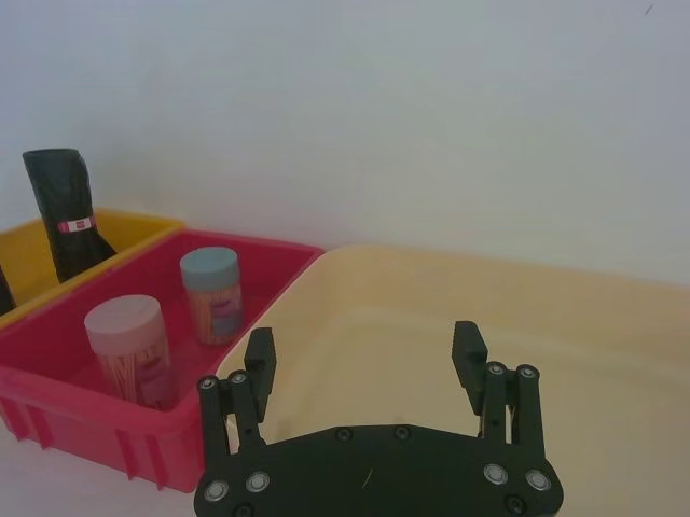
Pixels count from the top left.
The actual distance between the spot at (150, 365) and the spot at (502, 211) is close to 0.307 meters.
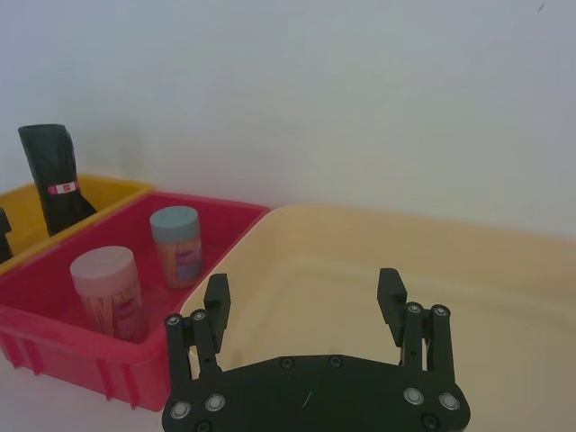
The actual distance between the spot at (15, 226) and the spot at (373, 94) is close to 0.486 meters.
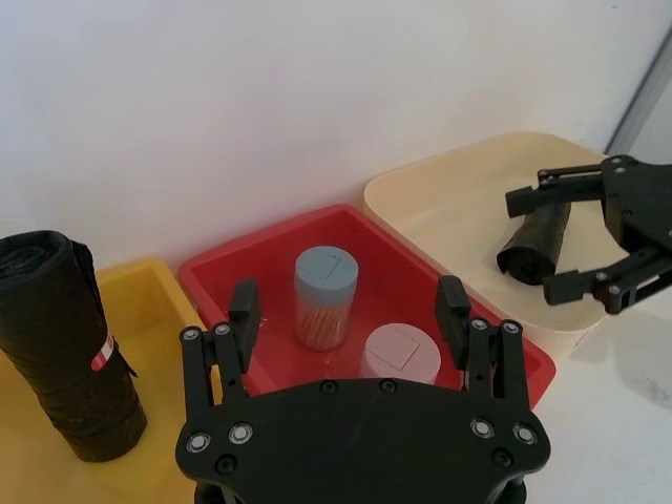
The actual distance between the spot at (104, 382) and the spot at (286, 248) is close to 0.198 meters.
